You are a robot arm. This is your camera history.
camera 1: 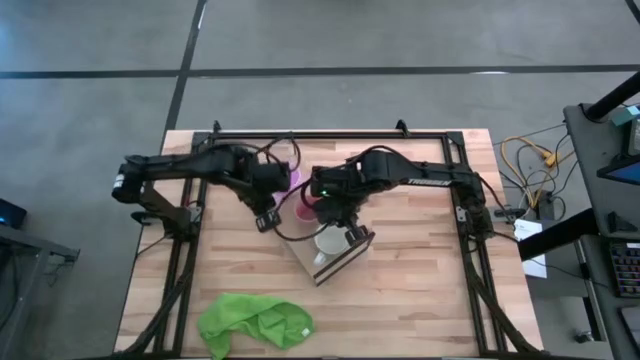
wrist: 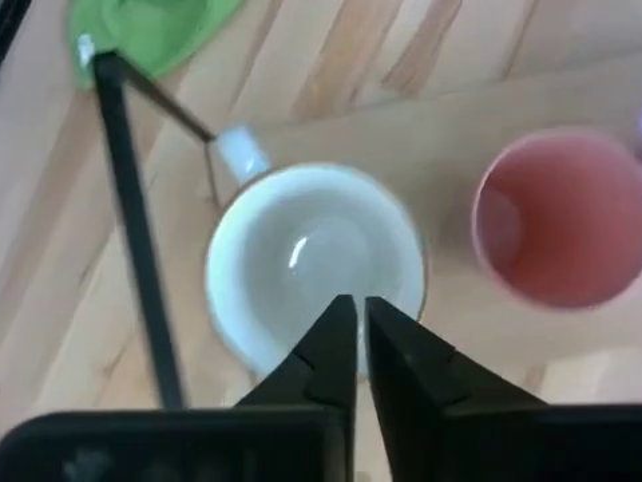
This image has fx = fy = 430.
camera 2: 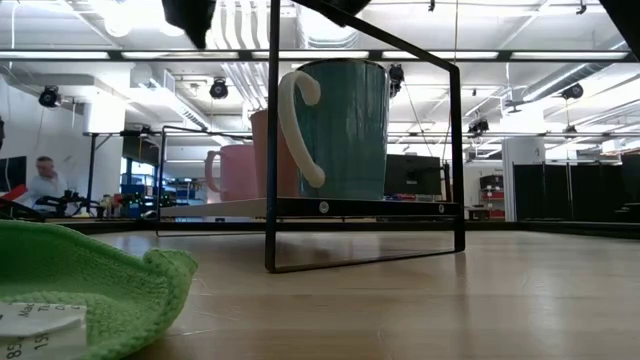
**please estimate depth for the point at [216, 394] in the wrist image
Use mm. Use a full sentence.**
The point at [216, 394] in the wrist image lies at roughly 343mm from the camera.

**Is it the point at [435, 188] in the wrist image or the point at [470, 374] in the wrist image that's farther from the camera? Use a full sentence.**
When the point at [435, 188] in the wrist image and the point at [470, 374] in the wrist image are compared by camera distance, the farther is the point at [435, 188] in the wrist image.

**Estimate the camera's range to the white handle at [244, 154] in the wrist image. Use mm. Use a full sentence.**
The camera is separated from the white handle at [244, 154] in the wrist image by 203mm.

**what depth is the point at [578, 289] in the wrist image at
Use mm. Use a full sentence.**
The distance between the lens and the point at [578, 289] in the wrist image is 208mm.

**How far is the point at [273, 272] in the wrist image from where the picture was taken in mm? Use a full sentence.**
The camera is separated from the point at [273, 272] in the wrist image by 191mm.

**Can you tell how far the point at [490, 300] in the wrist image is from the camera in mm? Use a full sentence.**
The point at [490, 300] in the wrist image appears at a camera distance of 297mm.

